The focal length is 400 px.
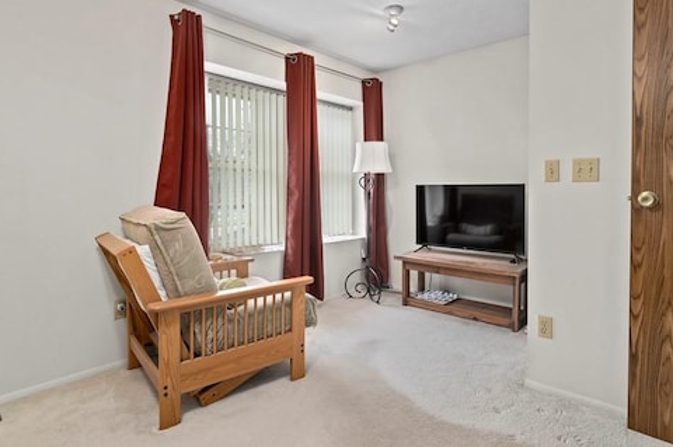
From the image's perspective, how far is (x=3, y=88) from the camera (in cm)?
204

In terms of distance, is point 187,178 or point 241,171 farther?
point 241,171

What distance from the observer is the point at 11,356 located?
7.08 feet

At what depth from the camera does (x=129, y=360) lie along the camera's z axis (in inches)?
99.1

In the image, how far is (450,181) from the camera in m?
3.92

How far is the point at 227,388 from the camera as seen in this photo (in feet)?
7.00

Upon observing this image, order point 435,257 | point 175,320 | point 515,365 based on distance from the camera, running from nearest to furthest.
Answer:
point 175,320 → point 515,365 → point 435,257

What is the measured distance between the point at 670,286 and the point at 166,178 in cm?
274

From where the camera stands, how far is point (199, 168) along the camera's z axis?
277cm

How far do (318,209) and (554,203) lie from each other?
2010mm

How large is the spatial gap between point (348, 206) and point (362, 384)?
248 cm

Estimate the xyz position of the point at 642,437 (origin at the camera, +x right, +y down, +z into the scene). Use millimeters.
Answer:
(1320, 918, 1795)

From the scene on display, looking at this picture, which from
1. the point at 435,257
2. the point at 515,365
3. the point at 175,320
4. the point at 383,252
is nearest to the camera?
the point at 175,320

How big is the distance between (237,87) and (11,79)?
5.27ft

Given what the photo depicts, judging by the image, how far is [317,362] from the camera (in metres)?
2.57

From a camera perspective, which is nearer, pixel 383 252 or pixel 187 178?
pixel 187 178

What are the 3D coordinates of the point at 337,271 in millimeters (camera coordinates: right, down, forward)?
(6, 477, 4169)

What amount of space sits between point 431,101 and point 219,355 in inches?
122

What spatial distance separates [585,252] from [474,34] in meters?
2.14

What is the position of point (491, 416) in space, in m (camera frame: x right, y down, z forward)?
(0.74, 0.91, 1.98)

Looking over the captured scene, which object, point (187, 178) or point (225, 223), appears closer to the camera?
point (187, 178)

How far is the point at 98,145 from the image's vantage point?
93.7 inches

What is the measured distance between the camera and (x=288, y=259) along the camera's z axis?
354 cm
